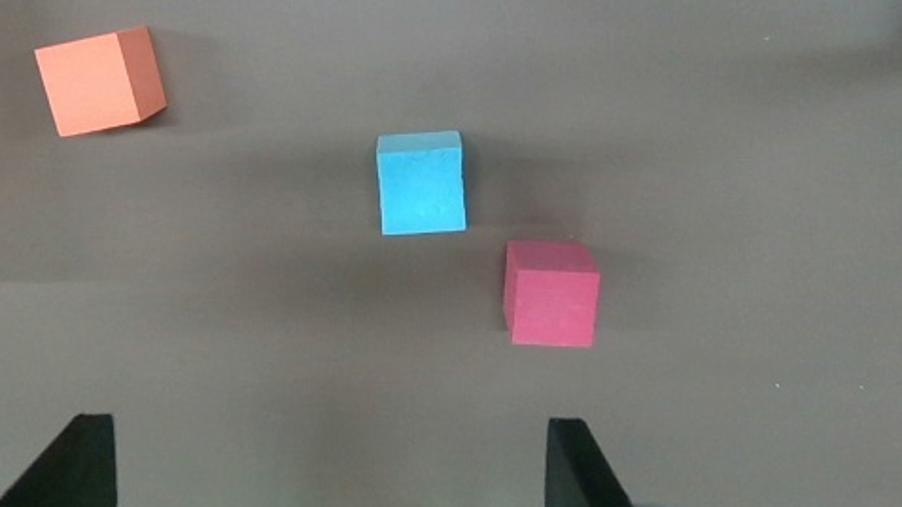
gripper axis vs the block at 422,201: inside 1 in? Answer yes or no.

No

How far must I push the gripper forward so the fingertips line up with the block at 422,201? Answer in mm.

Close to 345 mm.

